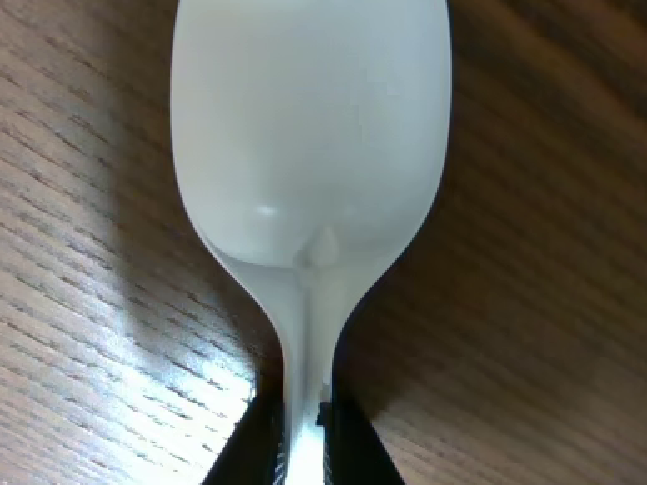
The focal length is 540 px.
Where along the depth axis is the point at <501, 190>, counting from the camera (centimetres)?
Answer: 8.4
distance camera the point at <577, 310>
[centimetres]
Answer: 9.2
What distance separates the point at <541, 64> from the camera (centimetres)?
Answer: 7.6
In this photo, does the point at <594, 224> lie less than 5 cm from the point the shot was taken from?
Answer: no
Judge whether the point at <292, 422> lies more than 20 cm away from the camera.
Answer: no
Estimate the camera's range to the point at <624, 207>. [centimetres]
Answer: 8.5
